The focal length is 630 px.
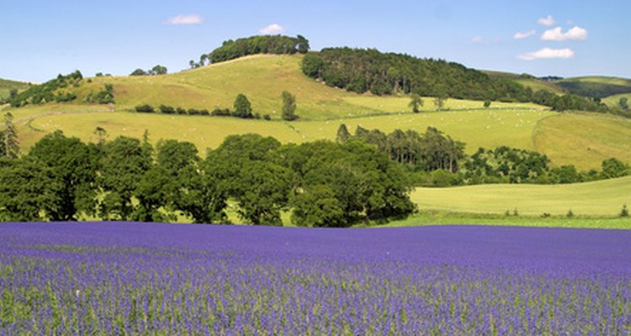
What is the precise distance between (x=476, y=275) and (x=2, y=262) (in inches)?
479

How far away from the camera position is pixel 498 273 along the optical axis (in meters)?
16.9

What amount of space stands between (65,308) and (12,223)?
26.5 metres

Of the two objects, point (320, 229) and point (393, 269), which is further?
point (320, 229)

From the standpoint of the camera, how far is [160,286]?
13.4 meters

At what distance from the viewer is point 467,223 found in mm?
51438

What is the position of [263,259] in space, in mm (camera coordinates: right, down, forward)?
(-1521, 2709, 18484)

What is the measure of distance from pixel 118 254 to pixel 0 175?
3640 cm

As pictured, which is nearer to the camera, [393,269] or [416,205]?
[393,269]

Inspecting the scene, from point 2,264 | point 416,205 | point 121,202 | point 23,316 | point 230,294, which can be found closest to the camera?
point 23,316

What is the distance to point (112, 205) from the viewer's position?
5409 centimetres

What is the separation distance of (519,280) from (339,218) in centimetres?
4081

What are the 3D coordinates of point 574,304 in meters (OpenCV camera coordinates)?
(5.25, 2.78, 12.77)

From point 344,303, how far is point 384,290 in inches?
72.8

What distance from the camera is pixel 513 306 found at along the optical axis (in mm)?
12281

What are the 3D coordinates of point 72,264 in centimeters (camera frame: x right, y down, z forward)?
(-610, 242, 1579)

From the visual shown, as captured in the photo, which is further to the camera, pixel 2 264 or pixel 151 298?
pixel 2 264

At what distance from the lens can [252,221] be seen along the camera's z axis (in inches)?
2210

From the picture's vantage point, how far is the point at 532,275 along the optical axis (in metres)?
17.0

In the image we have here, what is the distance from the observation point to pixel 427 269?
17344mm

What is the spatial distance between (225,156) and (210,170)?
18427 mm

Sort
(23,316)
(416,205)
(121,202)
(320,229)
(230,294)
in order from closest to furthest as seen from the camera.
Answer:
(23,316)
(230,294)
(320,229)
(121,202)
(416,205)

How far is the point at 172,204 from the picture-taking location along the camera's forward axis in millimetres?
54094
